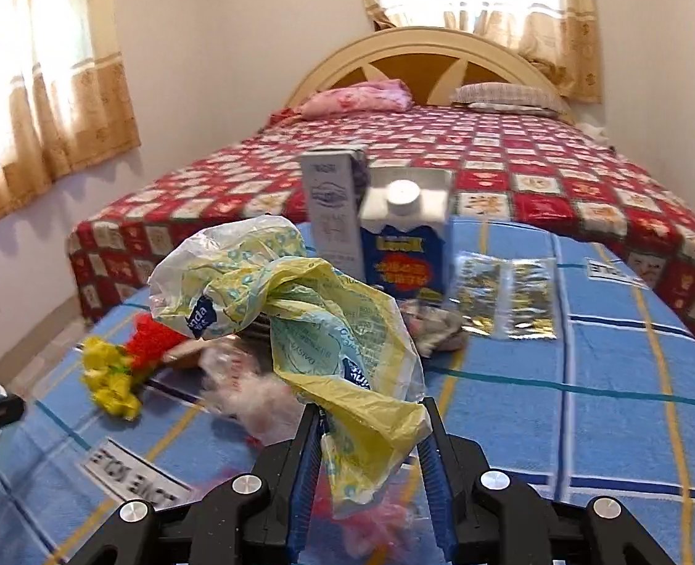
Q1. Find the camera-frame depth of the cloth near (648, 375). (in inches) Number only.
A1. 7.9

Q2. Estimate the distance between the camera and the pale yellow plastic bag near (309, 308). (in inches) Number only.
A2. 4.8

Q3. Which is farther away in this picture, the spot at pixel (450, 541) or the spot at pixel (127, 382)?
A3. spot at pixel (127, 382)

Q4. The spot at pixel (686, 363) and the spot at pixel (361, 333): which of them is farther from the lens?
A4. spot at pixel (686, 363)

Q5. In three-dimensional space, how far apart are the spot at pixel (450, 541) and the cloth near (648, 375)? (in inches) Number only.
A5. 9.4

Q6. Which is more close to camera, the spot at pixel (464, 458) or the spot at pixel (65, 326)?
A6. spot at pixel (464, 458)

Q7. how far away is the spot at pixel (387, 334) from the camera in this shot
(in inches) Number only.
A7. 5.0

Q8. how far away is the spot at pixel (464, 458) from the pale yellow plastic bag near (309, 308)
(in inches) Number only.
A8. 2.6

